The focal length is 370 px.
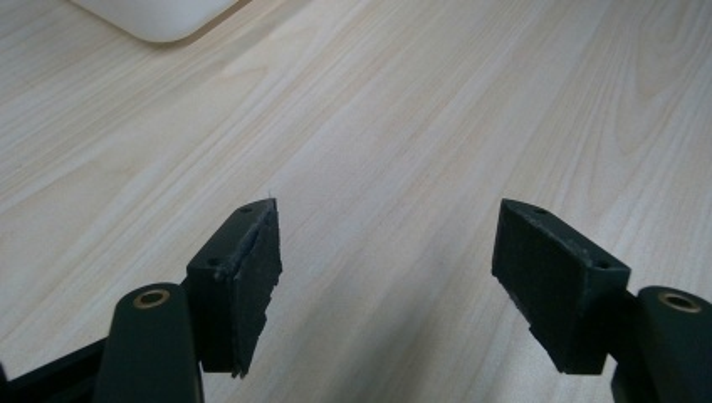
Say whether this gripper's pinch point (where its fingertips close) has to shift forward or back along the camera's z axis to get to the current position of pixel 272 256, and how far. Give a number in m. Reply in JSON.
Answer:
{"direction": "back", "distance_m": 0.021}

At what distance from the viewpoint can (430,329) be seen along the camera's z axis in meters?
0.127

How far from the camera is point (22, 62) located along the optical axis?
18.7cm

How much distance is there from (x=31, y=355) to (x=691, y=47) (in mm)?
333

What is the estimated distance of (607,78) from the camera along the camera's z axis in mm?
188

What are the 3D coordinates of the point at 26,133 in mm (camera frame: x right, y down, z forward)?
(-150, -31, 164)

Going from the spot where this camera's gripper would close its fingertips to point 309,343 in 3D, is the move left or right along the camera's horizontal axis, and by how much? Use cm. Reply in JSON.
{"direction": "left", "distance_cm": 2.5}

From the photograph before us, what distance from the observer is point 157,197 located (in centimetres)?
15.0

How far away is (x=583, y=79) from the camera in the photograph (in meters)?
0.188

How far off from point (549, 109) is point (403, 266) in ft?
0.363

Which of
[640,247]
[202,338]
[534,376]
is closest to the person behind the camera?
[202,338]

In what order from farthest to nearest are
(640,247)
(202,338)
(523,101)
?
(523,101) → (640,247) → (202,338)

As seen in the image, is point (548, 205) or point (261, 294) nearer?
point (261, 294)

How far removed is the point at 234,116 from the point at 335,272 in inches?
3.55

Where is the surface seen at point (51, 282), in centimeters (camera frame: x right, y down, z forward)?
(-11.1, 3.0, 13.2)

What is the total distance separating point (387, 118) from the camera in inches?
6.80

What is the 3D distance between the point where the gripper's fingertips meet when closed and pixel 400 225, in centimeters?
3.3

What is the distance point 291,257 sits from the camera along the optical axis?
138 mm

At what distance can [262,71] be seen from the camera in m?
0.186

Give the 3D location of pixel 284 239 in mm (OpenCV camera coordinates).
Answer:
(-28, 15, 142)

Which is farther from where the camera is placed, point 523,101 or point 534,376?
point 523,101

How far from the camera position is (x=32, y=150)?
6.31 inches

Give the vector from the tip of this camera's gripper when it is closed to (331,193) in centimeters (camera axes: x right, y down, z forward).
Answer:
(-2.0, -1.1, 3.9)

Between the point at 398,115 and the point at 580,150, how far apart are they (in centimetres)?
8.4

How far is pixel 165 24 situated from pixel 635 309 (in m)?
0.221

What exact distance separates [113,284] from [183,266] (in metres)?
0.025

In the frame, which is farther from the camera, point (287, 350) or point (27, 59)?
point (27, 59)
